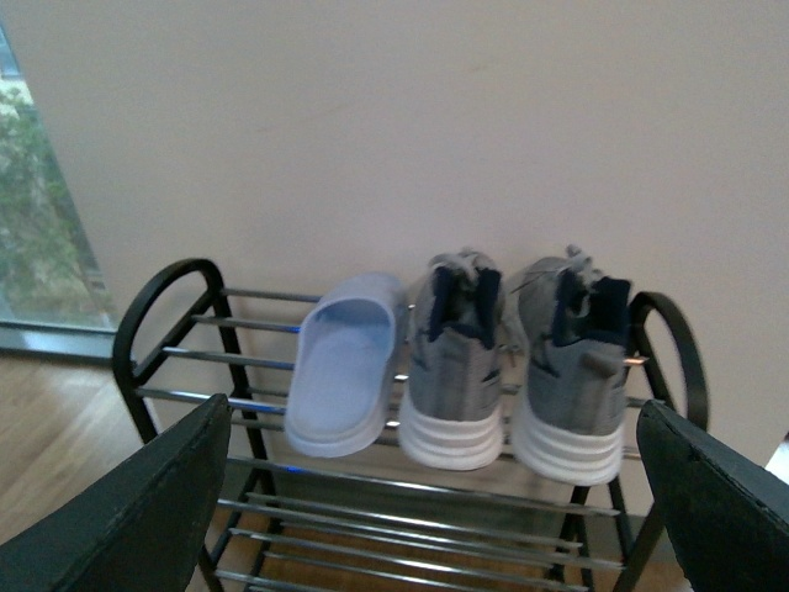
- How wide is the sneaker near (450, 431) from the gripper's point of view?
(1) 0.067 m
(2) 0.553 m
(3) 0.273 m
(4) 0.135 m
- (1) 0.067 m
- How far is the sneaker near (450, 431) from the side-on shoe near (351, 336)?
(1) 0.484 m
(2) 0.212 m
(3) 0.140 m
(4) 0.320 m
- (3) 0.140 m
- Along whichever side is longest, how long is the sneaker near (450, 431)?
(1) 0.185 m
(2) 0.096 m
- (1) 0.185 m
